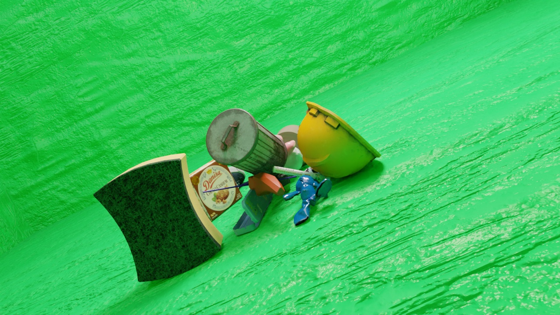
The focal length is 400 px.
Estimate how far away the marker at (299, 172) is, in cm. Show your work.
Edges: (272, 169), (326, 177)
True size across the view ~ 13.4 cm
Size in the image = sqrt((326 - 272)**2 + (177 - 169)**2) = 55 px
Distance from the camera = focal length * true size / size in the image = 400 * 13.4 / 55 = 97.5 cm
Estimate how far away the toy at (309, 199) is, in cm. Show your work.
Edges: (331, 181), (294, 222)
True size across the view ~ 12.4 cm
Size in the image = sqrt((331 - 294)**2 + (222 - 181)**2) = 55 px
Distance from the camera = focal length * true size / size in the image = 400 * 12.4 / 55 = 90.2 cm
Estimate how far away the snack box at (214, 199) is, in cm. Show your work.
Edges: (203, 165), (228, 208)
True size across the view ~ 14.8 cm
Size in the image = sqrt((228 - 203)**2 + (208 - 165)**2) = 50 px
Distance from the camera = focal length * true size / size in the image = 400 * 14.8 / 50 = 118.4 cm
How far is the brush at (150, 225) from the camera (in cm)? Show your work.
Edges: (135, 165), (187, 270)
True size across the view ~ 25.9 cm
Size in the image = sqrt((187 - 135)**2 + (270 - 165)**2) = 117 px
Distance from the camera = focal length * true size / size in the image = 400 * 25.9 / 117 = 88.5 cm
